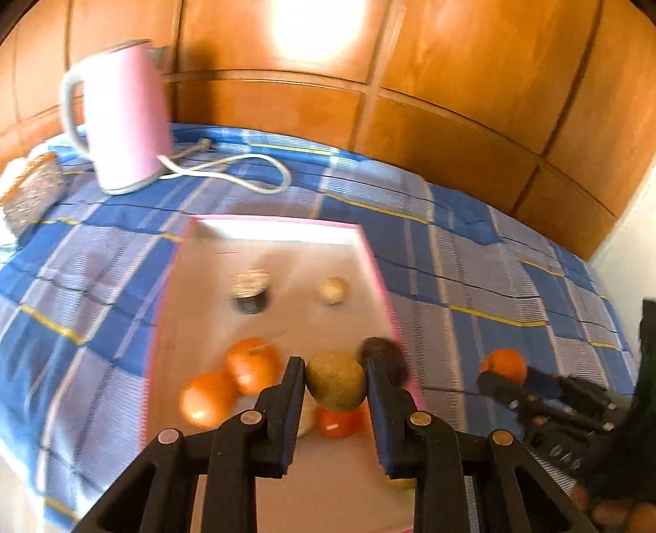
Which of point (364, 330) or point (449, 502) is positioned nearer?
point (449, 502)

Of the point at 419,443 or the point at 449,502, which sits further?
the point at 419,443

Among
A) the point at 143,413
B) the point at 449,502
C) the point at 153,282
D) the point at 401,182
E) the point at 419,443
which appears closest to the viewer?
the point at 449,502

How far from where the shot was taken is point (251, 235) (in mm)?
295

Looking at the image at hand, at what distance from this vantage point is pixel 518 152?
17.02 inches

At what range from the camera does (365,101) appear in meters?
0.433

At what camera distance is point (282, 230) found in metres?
0.299

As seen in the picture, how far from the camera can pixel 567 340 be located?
0.293 meters

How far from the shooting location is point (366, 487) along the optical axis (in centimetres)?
14.3

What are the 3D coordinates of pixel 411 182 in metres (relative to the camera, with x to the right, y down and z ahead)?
(0.146, -0.151, 0.456)

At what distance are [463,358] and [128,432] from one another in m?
0.309

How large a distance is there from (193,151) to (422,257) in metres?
0.442

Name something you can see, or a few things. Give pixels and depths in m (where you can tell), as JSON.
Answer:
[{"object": "dark box", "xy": [27, 196]}, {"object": "white wall", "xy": [650, 232]}, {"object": "yellow-brown round fruit", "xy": [336, 380], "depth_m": 0.105}, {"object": "white cord", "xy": [285, 176]}, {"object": "pink tray", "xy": [193, 268], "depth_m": 0.249}, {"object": "red fruit", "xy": [338, 422], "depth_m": 0.155}]

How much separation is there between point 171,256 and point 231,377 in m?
0.167

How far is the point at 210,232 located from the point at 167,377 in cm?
16.4

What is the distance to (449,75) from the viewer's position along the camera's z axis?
14.30 inches

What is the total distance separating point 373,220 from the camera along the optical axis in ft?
1.250

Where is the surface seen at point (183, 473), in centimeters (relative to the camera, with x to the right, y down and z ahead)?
(-3.9, 5.3, 5.0)
